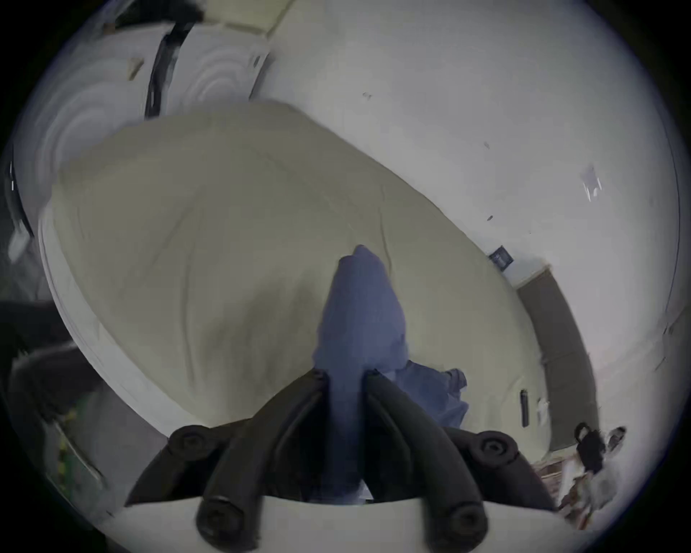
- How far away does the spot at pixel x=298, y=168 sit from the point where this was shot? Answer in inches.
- 20.2 inches
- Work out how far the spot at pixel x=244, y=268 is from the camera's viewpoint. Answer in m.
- 0.287 metres
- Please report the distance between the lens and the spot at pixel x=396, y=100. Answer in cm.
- 75.9 centimetres
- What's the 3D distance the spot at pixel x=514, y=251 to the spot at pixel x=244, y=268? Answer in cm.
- 150.1 centimetres
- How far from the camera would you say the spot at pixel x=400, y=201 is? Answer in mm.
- 757 millimetres
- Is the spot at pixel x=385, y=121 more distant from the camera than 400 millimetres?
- Yes
